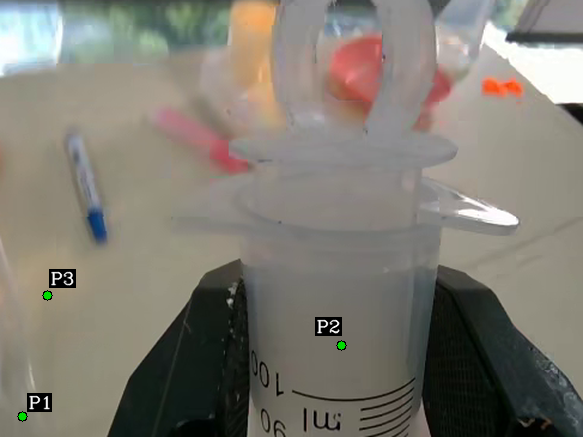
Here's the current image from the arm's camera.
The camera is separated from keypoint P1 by 0.288 m.
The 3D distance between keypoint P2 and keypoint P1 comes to 0.296 m.
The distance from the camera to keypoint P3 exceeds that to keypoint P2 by 0.270 m.
